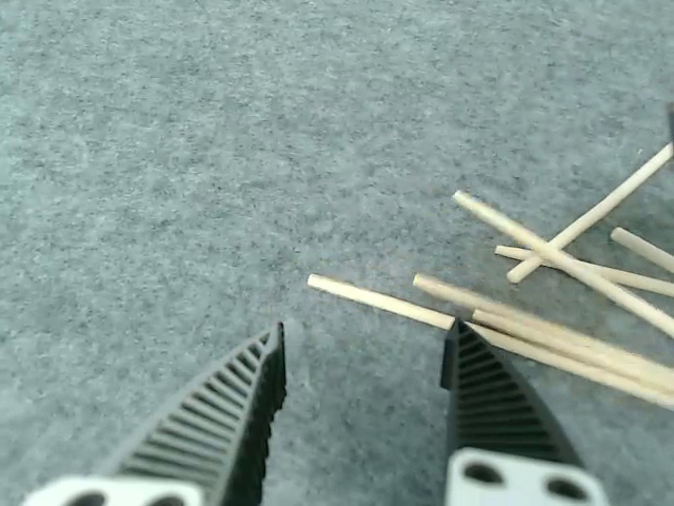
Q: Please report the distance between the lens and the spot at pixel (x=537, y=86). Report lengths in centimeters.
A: 24.6 cm or so.
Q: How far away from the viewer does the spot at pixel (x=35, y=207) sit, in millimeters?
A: It's about 212 mm away.
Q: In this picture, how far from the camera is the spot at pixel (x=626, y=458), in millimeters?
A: I'd say 177 mm.
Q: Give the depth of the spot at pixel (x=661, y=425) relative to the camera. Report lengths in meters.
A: 0.184 m.
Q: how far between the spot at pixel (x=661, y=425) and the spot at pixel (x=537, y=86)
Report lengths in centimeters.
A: About 16.6 cm, straight-line.
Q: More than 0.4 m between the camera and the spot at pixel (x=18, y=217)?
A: no
